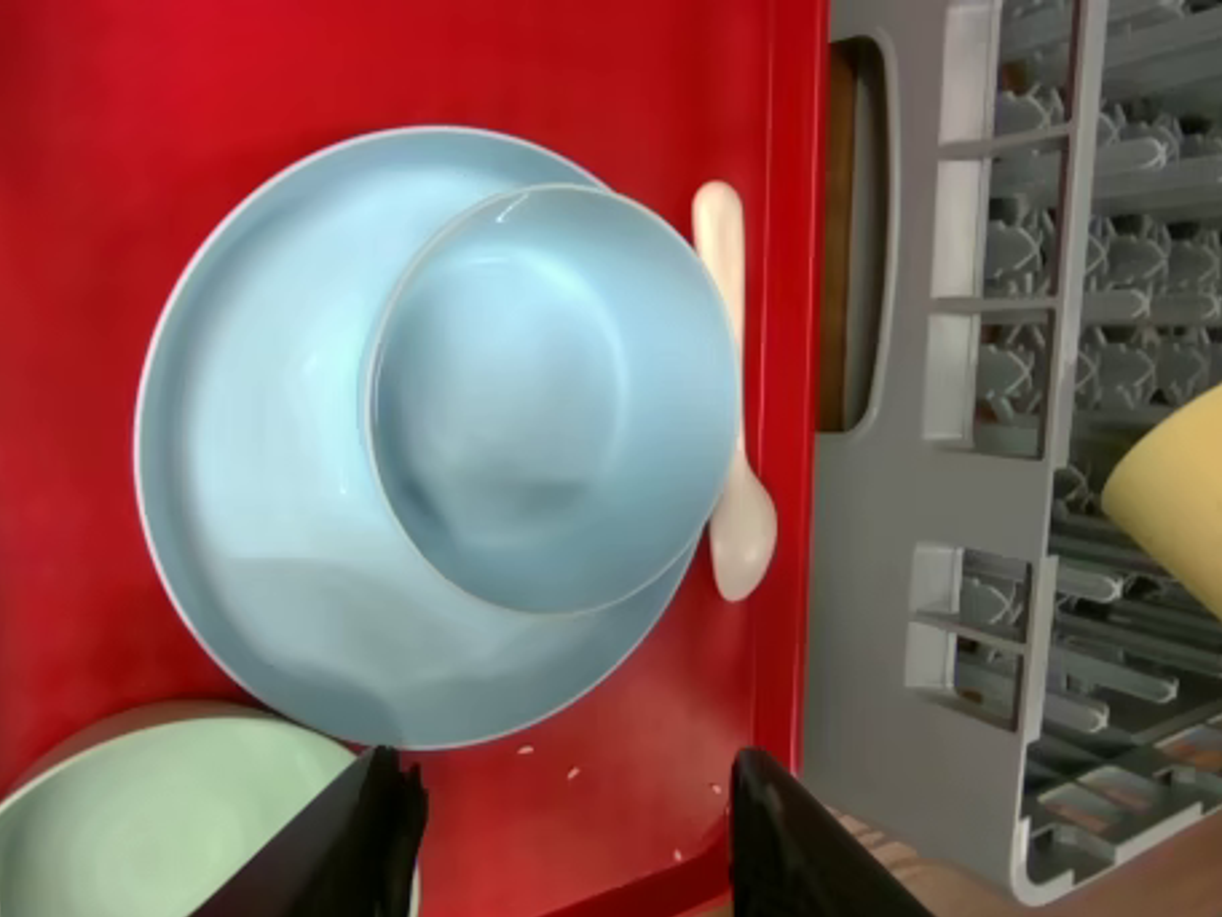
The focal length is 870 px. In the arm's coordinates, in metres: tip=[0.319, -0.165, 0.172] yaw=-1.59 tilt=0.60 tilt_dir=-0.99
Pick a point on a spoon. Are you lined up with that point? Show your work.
Spoon: pixel (743, 521)
Spot straight below the gripper: (263, 529)
Gap right in the picture: about 0.175 m
Gap up in the picture: about -0.011 m
Picture right, in the arm's axes = (cos(yaw), sin(yaw)) = (cos(-1.59), sin(-1.59)) = (-0.019, -1.000)
Picture up, in the arm's axes = (-sin(yaw), cos(yaw)) = (1.000, -0.019)
Move = gap right * picture right + gap up * picture up = 0.175 * (-0.019, -1.000) + (-0.011) * (1.000, -0.019) = (-0.014, -0.175) m
Target = tip + move = (0.319, -0.165) + (-0.014, -0.175) = (0.305, -0.340) m
Distance to move = sqrt((-0.014)^2 + (-0.175)^2) = 0.176 m
Lined up (within 0.02 m)? 0.176 >= 0.02, so no
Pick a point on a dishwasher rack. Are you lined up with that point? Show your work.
Dishwasher rack: pixel (1142, 162)
Spot straight below the gripper: (263, 529)
Gap right in the picture: about 0.279 m
Gap up in the picture: about 0.119 m
Picture right, in the arm's axes = (cos(yaw), sin(yaw)) = (cos(-1.59), sin(-1.59)) = (-0.019, -1.000)
Picture up, in the arm's axes = (-sin(yaw), cos(yaw)) = (1.000, -0.019)
Move = gap right * picture right + gap up * picture up = 0.279 * (-0.019, -1.000) + 0.119 * (1.000, -0.019) = (0.114, -0.281) m
Target = tip + move = (0.319, -0.165) + (0.114, -0.281) = (0.433, -0.446) m
Distance to move = sqrt(0.114^2 + (-0.281)^2) = 0.303 m
Lined up (within 0.02 m)? 0.303 >= 0.02, so no
